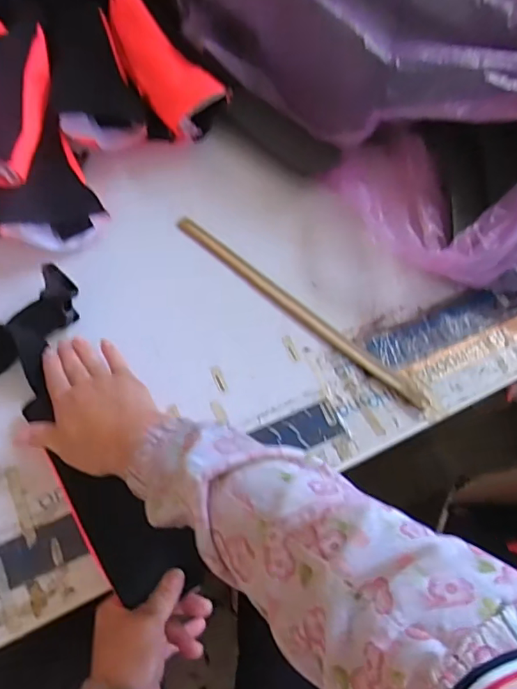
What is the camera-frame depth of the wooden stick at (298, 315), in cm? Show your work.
Opposite edges: (178, 221), (430, 407)
Actual size parallel to the image plane ≈ 34.1 cm
Size in the image = √((430 − 178)² + (407 − 221)²) = 313 px
Focal length ≈ 530 px
Depth = focal length × actual size / size in the image = 530 × 34.1 / 313 = 57.7 cm
